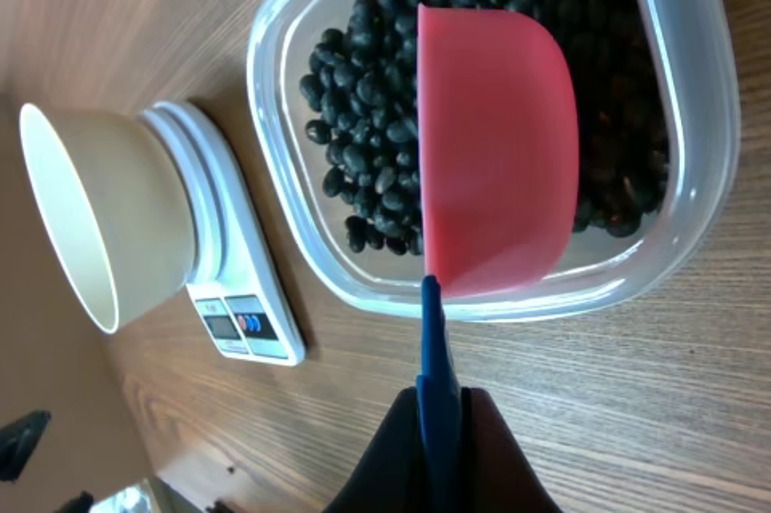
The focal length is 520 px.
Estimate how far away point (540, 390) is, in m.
0.245
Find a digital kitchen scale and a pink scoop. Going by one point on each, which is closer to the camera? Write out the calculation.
Digital kitchen scale: at (233, 286), depth ≈ 40.1 cm
Pink scoop: at (496, 106), depth ≈ 11.5 cm
Depths: 11.5 < 40.1
Closer to the camera: pink scoop
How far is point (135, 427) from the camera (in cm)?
102.6
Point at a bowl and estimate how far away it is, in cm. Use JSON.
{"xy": [609, 266], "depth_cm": 11.9}
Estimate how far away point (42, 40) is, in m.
0.652
